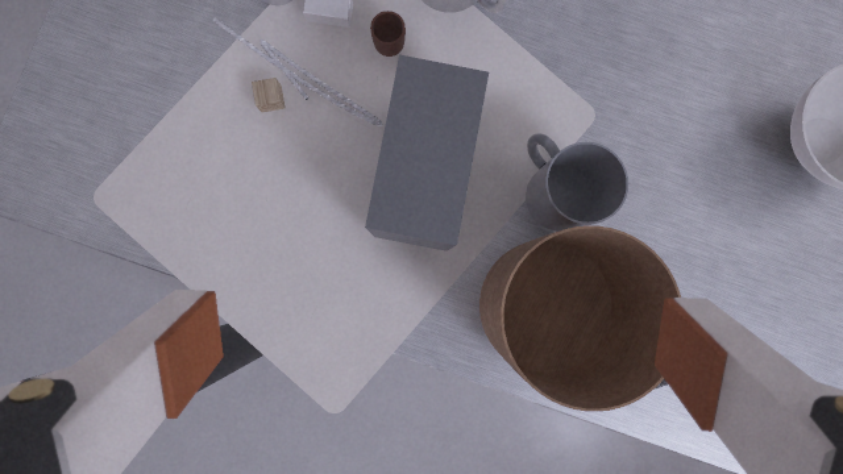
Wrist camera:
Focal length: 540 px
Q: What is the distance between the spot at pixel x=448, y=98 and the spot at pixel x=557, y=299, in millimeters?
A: approximately 226 mm
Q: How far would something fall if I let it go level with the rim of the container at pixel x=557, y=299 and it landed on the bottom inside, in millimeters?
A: approximately 132 mm
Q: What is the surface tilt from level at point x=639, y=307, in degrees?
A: approximately 89 degrees
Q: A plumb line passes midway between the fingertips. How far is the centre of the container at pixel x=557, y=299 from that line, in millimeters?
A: approximately 130 mm
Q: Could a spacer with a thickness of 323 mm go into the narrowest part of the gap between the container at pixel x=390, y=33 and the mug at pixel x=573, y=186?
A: no
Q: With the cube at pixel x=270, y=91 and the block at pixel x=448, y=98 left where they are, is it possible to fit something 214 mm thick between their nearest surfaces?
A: no
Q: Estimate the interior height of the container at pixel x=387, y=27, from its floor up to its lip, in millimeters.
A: approximately 24 mm
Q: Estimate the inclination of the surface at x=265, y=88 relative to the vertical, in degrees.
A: approximately 90 degrees
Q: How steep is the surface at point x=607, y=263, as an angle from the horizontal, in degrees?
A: approximately 89 degrees
